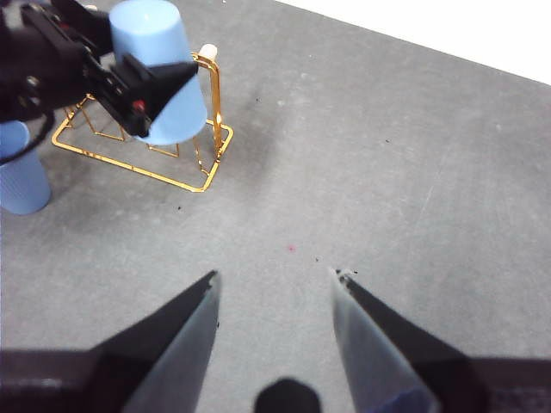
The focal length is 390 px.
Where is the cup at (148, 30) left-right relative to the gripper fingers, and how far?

Left 4.2 in.

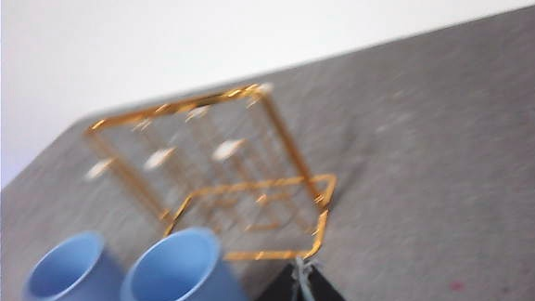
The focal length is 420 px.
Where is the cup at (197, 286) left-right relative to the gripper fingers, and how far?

Left 3.2 in.

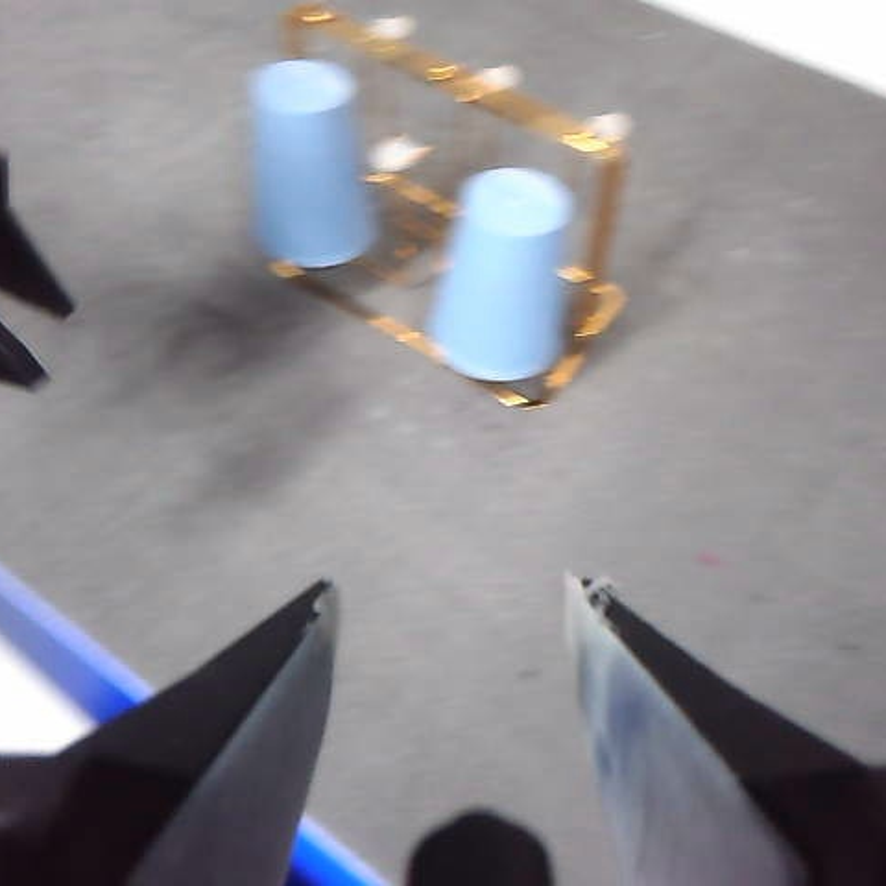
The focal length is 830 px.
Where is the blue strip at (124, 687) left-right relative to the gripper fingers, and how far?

Left 7.2 in.

